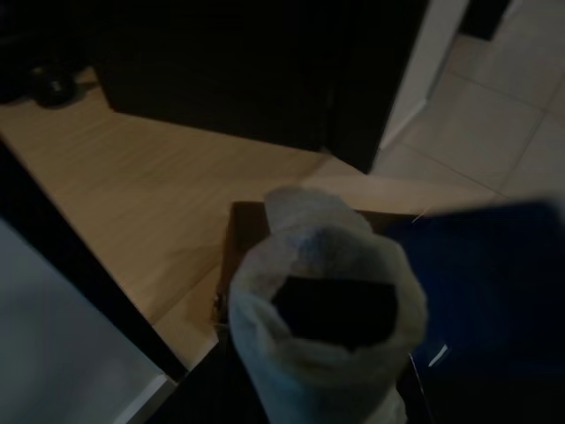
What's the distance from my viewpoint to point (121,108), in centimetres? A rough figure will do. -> 110 cm.
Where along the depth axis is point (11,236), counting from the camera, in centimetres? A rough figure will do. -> 24 cm.
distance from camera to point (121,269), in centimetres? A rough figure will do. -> 81 cm.
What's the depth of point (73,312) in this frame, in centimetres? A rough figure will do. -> 33 cm.
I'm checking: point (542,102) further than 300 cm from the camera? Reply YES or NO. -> NO.
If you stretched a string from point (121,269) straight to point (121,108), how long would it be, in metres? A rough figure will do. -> 0.56 m.
